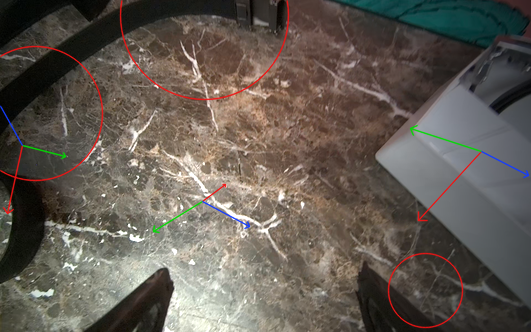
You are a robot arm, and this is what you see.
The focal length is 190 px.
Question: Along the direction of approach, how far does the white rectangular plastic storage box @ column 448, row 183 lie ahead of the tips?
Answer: 4.3 inches

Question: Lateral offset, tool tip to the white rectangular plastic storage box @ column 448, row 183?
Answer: right 7.7 inches

